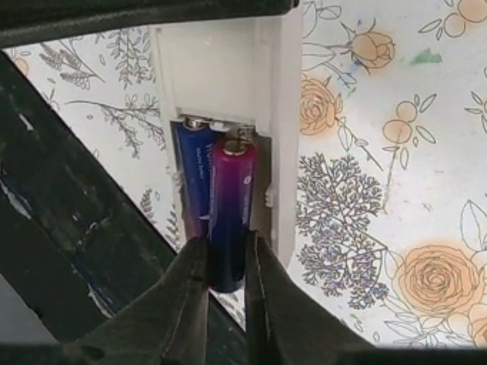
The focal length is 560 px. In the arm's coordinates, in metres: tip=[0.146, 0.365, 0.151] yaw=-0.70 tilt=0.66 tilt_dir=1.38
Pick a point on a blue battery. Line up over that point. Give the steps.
Blue battery: at (196, 139)
Where the gripper would land: (228, 249)
Gap right in the picture: about -0.003 m
Gap up in the picture: about 0.033 m
Picture right, in the arm's axes = (cos(yaw), sin(yaw)) = (cos(-0.70), sin(-0.70)) = (0.765, -0.644)
Picture up, in the arm's axes = (-sin(yaw), cos(yaw)) = (0.644, 0.765)
Move = gap right * picture right + gap up * picture up = -0.003 * (0.765, -0.644) + 0.033 * (0.644, 0.765) = (0.019, 0.027) m
New position = tip + move = (0.146, 0.365) + (0.019, 0.027) = (0.165, 0.392) m
Length of the move = sqrt(0.019^2 + 0.027^2) = 0.033 m
Lined up before the move (within 0.02 m)? 0.033 >= 0.02, so no
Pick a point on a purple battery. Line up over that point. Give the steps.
Purple battery: at (234, 157)
Where the gripper would land: (228, 249)
Gap right in the picture: about 0.007 m
Gap up in the picture: about 0.031 m
Picture right, in the arm's axes = (cos(yaw), sin(yaw)) = (cos(-0.70), sin(-0.70)) = (0.765, -0.644)
Picture up, in the arm's axes = (-sin(yaw), cos(yaw)) = (0.644, 0.765)
Move = gap right * picture right + gap up * picture up = 0.007 * (0.765, -0.644) + 0.031 * (0.644, 0.765) = (0.025, 0.019) m
New position = tip + move = (0.146, 0.365) + (0.025, 0.019) = (0.171, 0.384) m
Length of the move = sqrt(0.025^2 + 0.019^2) = 0.031 m
Lined up before the move (within 0.02 m)? 0.031 >= 0.02, so no
